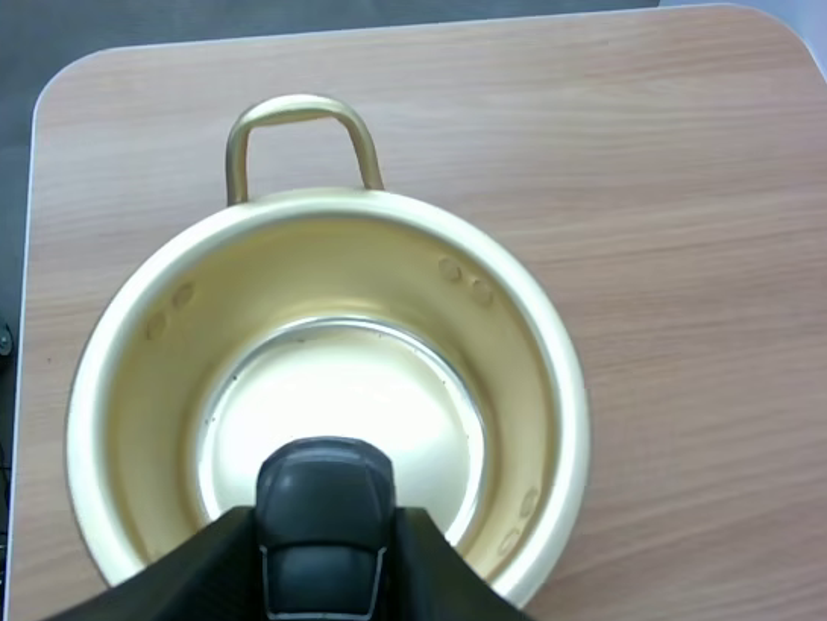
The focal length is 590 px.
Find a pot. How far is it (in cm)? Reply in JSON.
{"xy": [110, 327], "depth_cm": 19.1}
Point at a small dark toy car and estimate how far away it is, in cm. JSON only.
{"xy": [325, 565], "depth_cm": 10.5}
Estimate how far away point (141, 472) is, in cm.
20.6
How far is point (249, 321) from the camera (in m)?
0.243
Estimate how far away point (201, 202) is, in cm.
29.2
